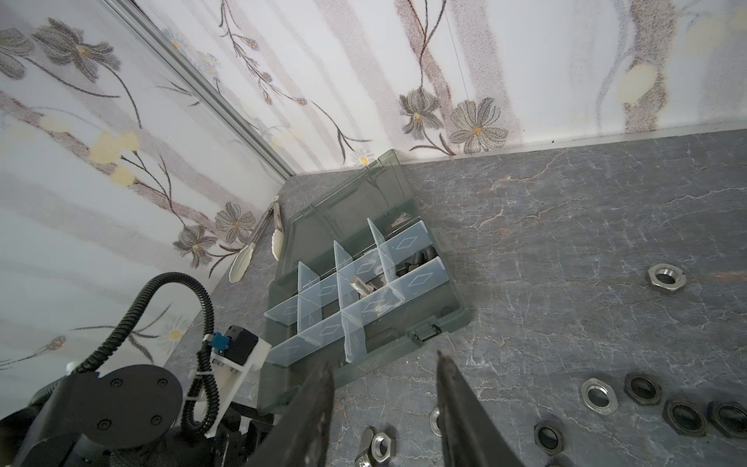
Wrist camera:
you're the gripper. is the silver nut at (667, 278) less than 0.2 m from your fingertips? Write 1 for yes and 0 for no. 0
